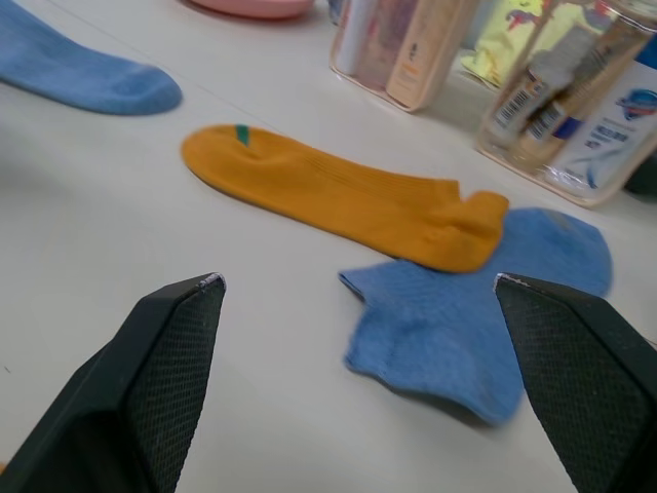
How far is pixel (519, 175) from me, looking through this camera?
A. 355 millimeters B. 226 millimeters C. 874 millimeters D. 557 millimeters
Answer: A.
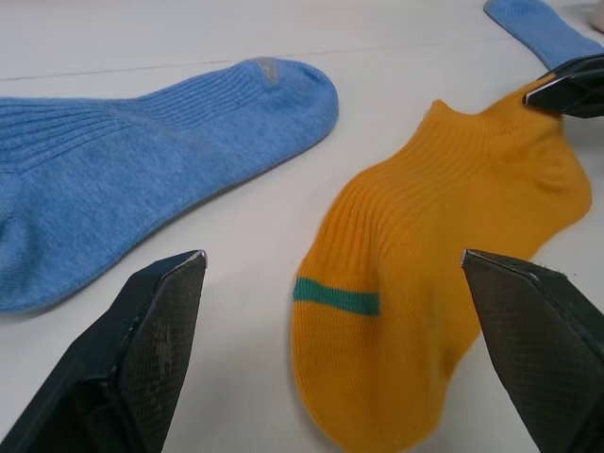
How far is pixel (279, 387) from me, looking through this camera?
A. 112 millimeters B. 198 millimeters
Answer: A.
